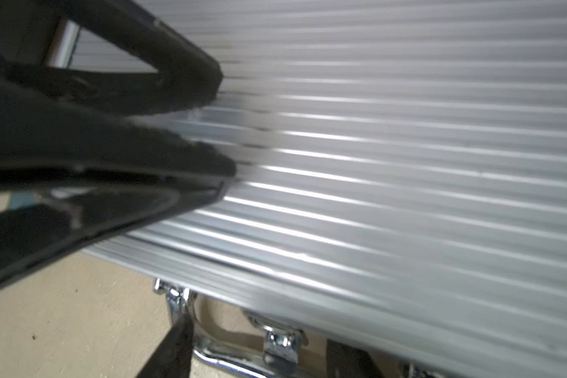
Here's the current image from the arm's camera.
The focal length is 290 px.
Along the camera's viewing axis, the chrome handle located at x=236, y=368 is 13.3 cm out.
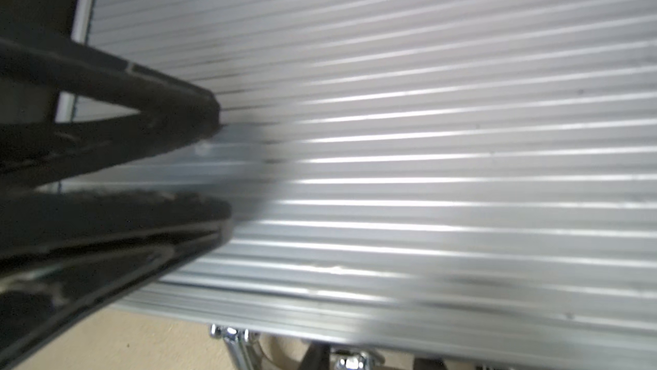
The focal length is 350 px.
Along the camera's viewing axis, the ribbed silver case located at x=471, y=72 is 8.9 cm out.
